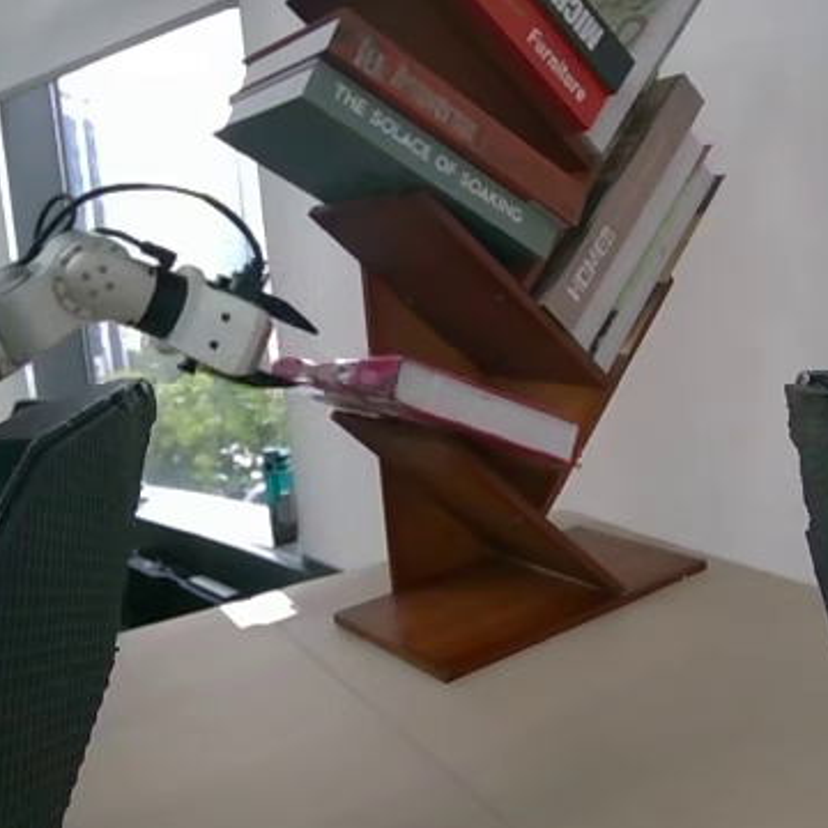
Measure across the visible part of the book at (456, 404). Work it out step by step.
Physical size ≈ 20.4 cm
Edges: (280, 360), (577, 435)
Size in the image = √((577 − 280)² + (435 − 360)²) = 306 px
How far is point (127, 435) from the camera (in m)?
0.091
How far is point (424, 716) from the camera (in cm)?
58.6
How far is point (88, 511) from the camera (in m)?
0.080
